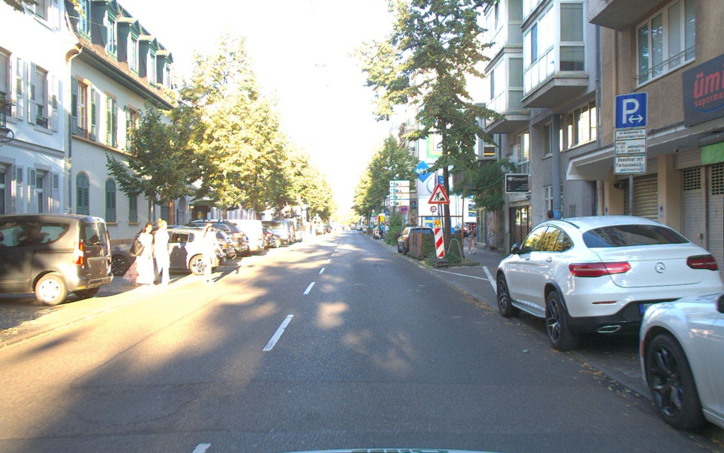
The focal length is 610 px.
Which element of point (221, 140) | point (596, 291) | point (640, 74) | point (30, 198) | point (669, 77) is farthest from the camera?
point (221, 140)

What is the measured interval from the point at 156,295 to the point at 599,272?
35.7ft

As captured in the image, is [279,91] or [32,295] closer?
[32,295]

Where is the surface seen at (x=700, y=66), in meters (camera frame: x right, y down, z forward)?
(6.06, -2.72, 11.10)

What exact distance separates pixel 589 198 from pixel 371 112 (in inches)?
331

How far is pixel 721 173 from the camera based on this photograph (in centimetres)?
1496

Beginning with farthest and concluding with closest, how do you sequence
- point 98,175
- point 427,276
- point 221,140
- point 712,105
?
point 221,140 → point 98,175 → point 427,276 → point 712,105

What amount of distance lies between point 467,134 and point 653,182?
7444mm

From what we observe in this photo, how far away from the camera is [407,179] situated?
60.2 metres

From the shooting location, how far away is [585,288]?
710cm

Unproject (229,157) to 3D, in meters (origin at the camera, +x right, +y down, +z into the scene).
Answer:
(-7.72, -3.46, 33.96)

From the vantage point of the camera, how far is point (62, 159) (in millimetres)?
25366

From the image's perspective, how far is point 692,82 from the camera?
11.4m

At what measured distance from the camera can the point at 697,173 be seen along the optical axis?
14869 mm

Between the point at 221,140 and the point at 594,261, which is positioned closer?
the point at 594,261

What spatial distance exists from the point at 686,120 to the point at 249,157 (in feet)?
77.8

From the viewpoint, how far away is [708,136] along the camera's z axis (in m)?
11.4

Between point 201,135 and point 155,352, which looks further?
point 201,135

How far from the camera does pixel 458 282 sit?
16609 millimetres

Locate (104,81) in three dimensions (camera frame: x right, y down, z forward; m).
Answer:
(-12.91, -6.61, 29.85)

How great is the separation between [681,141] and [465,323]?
6537 mm

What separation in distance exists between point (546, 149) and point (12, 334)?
71.2 feet

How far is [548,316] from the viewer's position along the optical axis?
27.7ft
